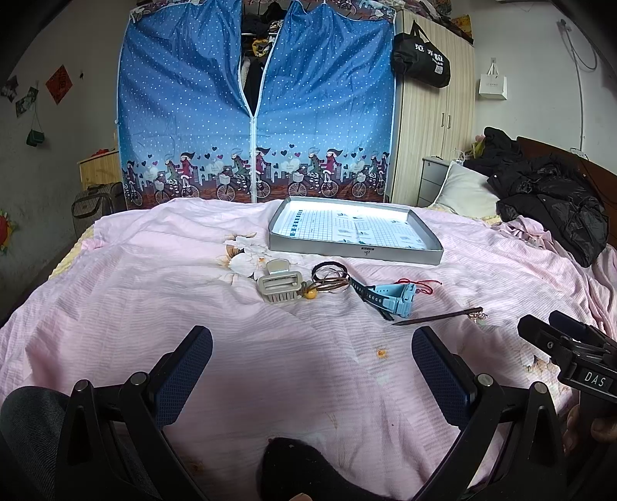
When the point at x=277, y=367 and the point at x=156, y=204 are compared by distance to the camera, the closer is the point at x=277, y=367.
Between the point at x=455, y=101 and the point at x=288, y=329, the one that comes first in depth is the point at x=288, y=329.
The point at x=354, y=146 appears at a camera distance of 1130 millimeters.
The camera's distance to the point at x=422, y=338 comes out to 93 millimeters.
